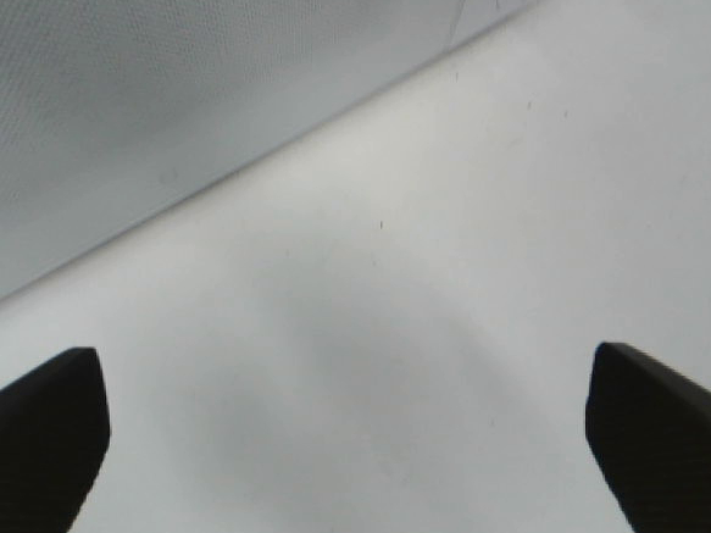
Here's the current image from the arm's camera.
- Could you check which is nearer to the camera, the spot at (188, 277) or the spot at (14, 4)?
= spot at (14, 4)
- Could you check which is nearer to the camera, the spot at (259, 403) or the spot at (673, 426)?
= spot at (673, 426)
- please estimate depth for the spot at (332, 256)
Answer in m.
= 0.318
